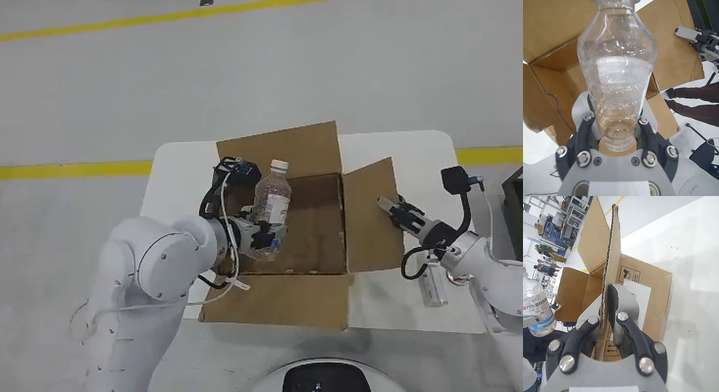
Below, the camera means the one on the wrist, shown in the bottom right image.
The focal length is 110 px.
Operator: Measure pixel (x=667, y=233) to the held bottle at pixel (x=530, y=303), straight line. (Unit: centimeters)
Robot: 47.9 cm.
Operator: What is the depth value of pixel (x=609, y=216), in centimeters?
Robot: 238.4 cm.
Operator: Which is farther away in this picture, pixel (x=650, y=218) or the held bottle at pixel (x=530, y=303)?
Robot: Pixel (x=650, y=218).
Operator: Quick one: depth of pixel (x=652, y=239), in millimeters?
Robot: 437 mm.
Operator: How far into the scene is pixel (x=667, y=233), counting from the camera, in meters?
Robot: 0.387 m.
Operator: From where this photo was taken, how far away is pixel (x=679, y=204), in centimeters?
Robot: 105.0 cm.
